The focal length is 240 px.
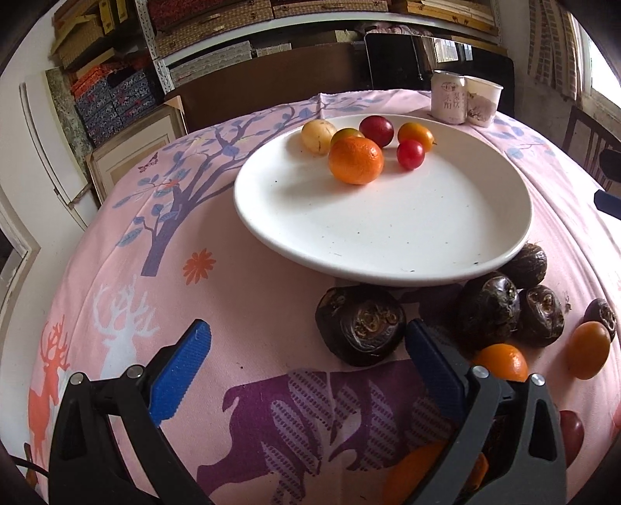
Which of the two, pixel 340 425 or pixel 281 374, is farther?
pixel 281 374

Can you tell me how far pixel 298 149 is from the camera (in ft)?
0.826

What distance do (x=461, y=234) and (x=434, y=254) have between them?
0.033 metres

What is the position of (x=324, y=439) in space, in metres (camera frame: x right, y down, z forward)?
(0.008, 0.090, 0.092)

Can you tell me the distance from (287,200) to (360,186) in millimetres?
66

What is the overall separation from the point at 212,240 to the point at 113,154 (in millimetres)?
1216

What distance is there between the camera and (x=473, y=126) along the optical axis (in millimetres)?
285

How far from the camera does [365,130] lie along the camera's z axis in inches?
9.15

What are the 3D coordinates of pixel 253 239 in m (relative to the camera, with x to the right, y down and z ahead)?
(-0.043, -0.013, 0.188)

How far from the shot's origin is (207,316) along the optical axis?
0.491 ft

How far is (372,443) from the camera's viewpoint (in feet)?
0.282

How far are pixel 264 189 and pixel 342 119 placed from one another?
15.0 centimetres

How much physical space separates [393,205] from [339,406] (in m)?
0.149

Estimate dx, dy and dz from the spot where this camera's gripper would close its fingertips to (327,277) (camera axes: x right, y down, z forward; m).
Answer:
(0.014, -0.021, 0.024)

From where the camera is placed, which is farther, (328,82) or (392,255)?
(328,82)

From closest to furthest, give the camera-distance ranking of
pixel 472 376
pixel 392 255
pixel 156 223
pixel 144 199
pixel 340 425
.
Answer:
pixel 472 376, pixel 340 425, pixel 392 255, pixel 156 223, pixel 144 199

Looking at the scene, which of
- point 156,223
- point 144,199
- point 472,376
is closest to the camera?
point 472,376

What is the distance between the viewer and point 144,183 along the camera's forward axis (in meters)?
0.343

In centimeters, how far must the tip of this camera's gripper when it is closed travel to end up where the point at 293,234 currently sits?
6.2

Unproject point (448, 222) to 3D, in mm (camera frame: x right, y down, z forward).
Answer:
(107, -25, 157)

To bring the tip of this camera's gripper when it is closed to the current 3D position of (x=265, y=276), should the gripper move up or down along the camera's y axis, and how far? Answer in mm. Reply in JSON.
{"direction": "up", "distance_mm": 20}

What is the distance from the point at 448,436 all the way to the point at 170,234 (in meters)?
0.279

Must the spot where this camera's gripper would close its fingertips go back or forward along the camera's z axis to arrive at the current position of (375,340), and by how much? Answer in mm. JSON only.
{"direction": "back", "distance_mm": 27}

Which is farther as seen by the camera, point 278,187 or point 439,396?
point 278,187

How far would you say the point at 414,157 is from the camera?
19.5 centimetres

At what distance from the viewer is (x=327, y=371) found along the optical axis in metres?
0.116

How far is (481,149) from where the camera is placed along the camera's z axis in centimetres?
18.4
